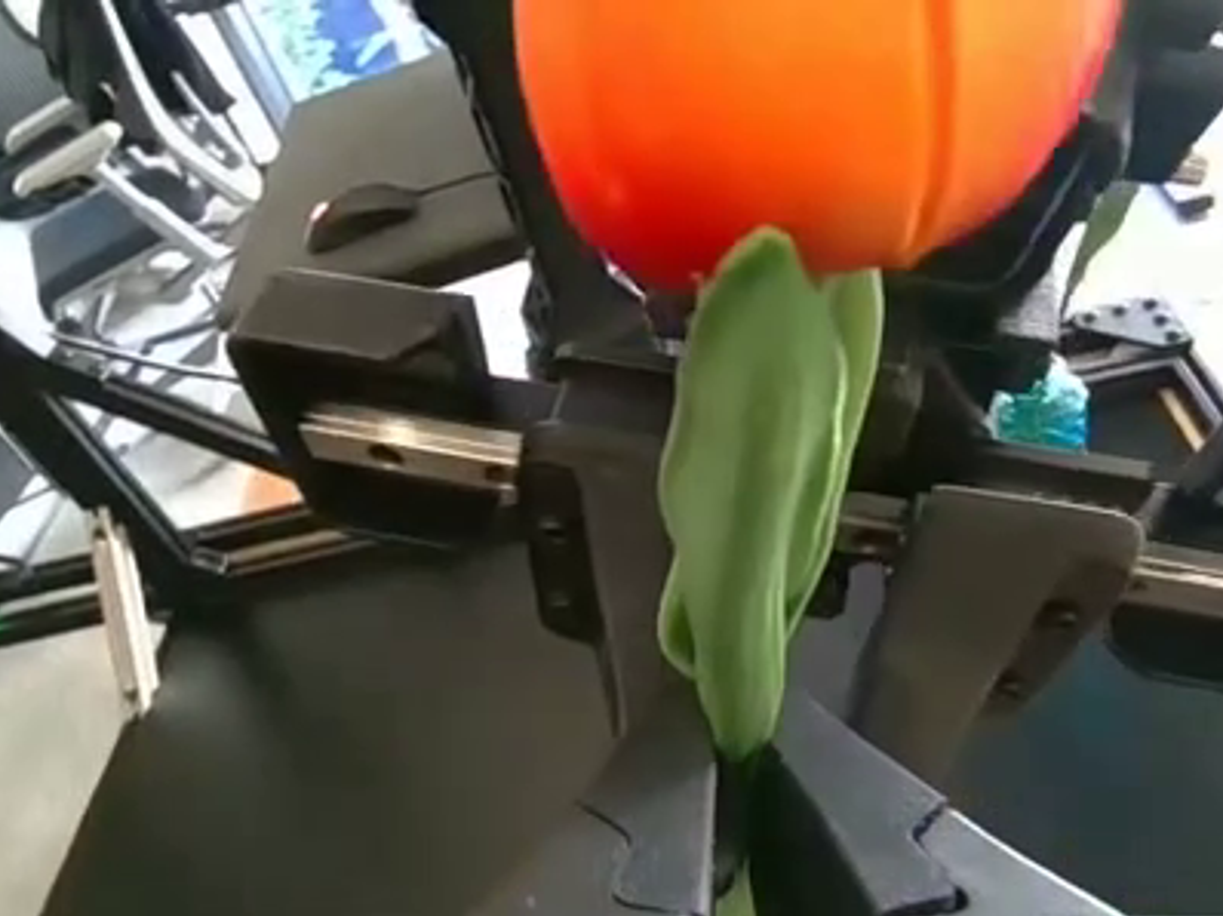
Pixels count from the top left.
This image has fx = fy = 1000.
Prompt: narrower than 4 cm, the leaf at (x=754, y=493)? Return a boolean. If it isn't there, say "none".
Response: true

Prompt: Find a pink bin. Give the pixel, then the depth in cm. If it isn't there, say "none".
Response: none

